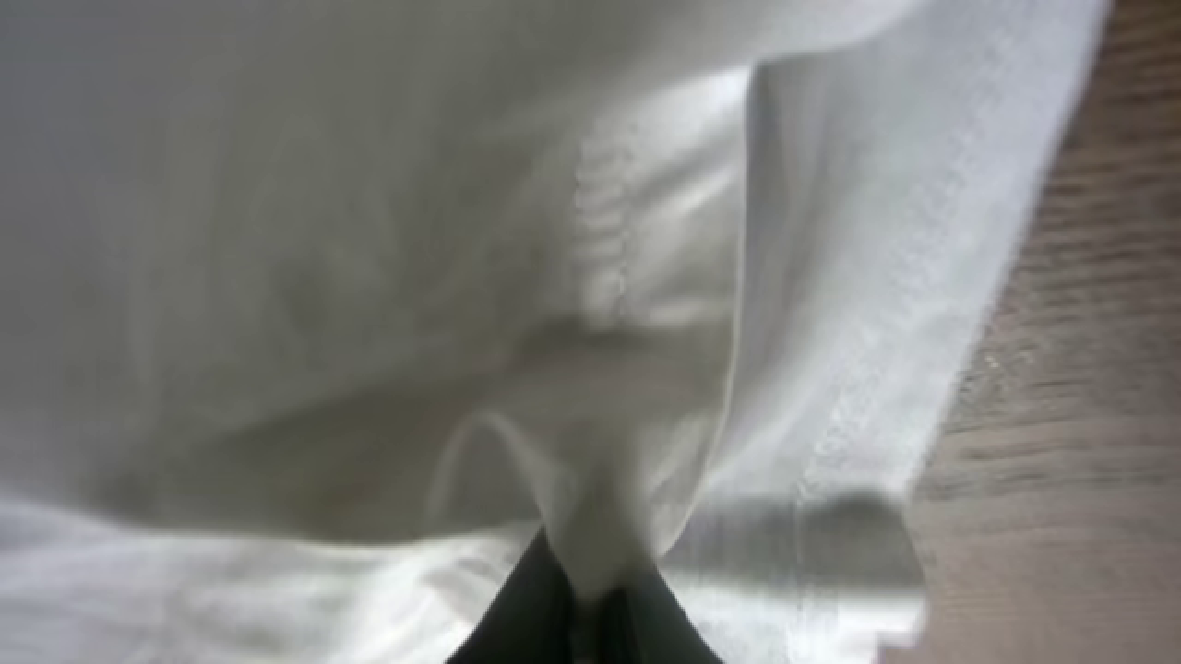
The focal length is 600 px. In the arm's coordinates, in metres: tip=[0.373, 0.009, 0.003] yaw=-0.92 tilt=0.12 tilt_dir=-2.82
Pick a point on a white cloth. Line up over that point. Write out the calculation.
White cloth: pixel (477, 266)
Going straight down, the gripper lands at: (587, 496)
Offset right in the image ≈ -0.016 m
Offset up in the image ≈ 0.044 m
Image right, in the arm's axes = (cos(yaw), sin(yaw)) = (cos(-0.92), sin(-0.92)) = (0.606, -0.796)
Image up, in the arm's axes = (-sin(yaw), cos(yaw)) = (0.796, 0.606)
Move = offset right × image right + offset up × image up = -0.016 × (0.606, -0.796) + 0.044 × (0.796, 0.606) = (0.025, 0.039) m
New position = tip + move = (0.373, 0.009) + (0.025, 0.039) = (0.398, 0.048) m
Length of the move = √(0.025² + 0.039²) = 0.046 m
Lined up already (within 0.02 m)? 0.046 ≥ 0.02, so no
